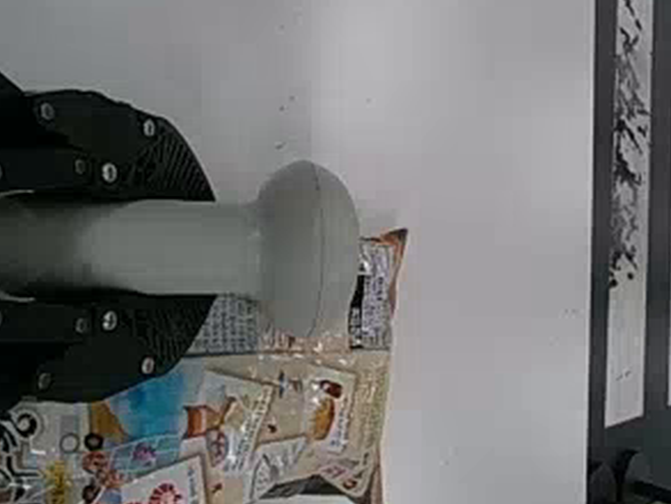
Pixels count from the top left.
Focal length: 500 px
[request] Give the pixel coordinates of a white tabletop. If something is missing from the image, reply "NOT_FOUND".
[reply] column 479, row 200
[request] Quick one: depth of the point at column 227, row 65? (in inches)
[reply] 11.1 inches.
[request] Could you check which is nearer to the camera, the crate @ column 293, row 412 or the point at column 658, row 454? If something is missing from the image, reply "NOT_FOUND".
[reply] NOT_FOUND
